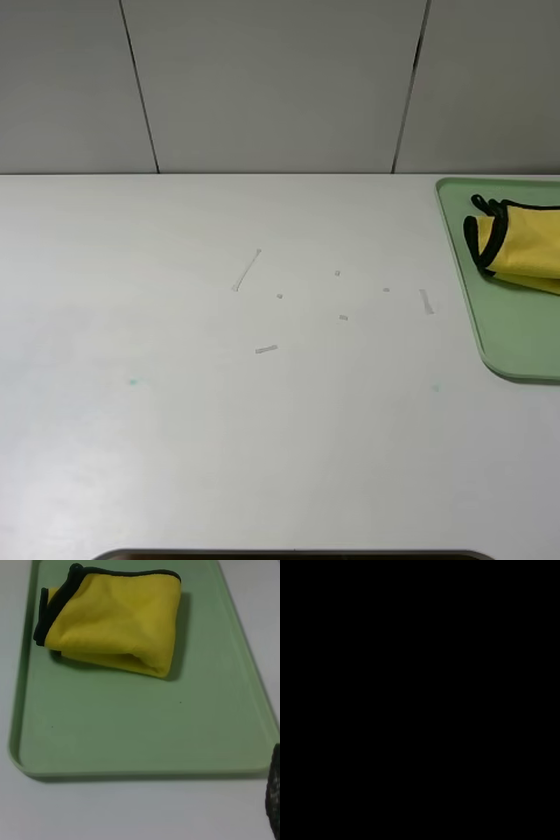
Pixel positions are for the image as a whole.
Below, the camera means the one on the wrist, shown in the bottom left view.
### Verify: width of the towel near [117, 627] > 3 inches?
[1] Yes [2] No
1

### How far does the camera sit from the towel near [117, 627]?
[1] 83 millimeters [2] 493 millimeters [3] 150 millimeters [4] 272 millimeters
2

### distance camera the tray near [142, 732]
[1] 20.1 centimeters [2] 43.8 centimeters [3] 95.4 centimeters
2

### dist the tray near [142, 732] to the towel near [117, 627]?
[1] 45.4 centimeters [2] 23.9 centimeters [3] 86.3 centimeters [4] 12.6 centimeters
4

